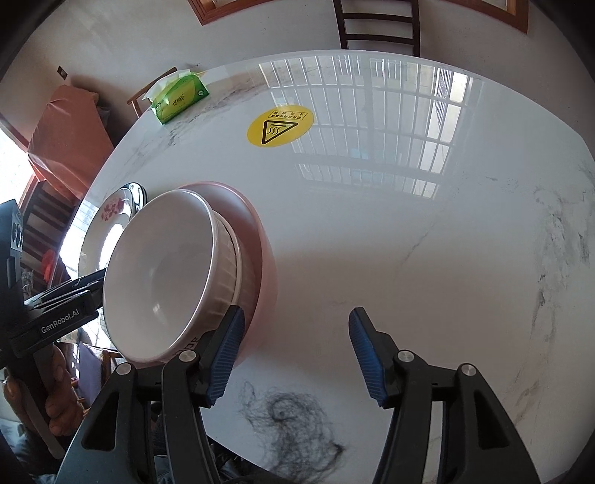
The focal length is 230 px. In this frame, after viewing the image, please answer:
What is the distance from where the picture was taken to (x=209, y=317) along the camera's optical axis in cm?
10.5

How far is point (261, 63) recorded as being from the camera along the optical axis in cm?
39.9

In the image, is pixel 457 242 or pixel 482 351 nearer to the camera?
pixel 482 351

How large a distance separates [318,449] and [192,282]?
0.163 m

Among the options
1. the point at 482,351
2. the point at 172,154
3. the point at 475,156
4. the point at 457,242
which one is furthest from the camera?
the point at 172,154

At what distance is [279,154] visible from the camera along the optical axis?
0.252 metres

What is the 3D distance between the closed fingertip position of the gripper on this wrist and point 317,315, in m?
0.051

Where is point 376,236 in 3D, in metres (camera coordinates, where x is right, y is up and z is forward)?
(0.069, 0.014, 0.187)

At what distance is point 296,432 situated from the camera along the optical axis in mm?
142

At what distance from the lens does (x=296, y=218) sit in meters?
0.213

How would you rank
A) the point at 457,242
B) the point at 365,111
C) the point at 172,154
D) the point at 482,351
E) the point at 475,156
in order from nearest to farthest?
the point at 482,351 → the point at 457,242 → the point at 475,156 → the point at 365,111 → the point at 172,154

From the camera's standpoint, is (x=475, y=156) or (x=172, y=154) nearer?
(x=475, y=156)

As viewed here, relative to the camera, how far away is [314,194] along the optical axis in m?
0.218

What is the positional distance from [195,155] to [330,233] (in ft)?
0.812

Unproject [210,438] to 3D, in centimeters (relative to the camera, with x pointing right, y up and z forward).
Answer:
(-8.2, -17.6, 15.4)

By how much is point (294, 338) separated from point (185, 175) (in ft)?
0.867

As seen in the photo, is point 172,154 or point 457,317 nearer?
point 457,317

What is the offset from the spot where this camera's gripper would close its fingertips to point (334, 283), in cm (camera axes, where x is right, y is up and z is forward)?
(3.0, 1.2, 5.3)

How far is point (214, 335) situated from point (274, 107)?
1.085 ft

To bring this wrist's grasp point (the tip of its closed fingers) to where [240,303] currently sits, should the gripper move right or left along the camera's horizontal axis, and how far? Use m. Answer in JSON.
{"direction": "left", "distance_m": 0.032}

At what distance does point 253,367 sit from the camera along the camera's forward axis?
0.560 feet

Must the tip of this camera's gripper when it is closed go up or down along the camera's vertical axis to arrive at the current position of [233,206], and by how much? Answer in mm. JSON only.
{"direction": "up", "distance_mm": 67}

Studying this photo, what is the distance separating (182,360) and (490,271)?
229 millimetres

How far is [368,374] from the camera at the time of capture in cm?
8.2

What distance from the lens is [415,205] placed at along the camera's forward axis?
189 mm

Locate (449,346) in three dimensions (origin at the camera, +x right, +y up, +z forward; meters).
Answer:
(0.120, -0.073, 0.139)

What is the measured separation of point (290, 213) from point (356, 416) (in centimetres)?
18.7
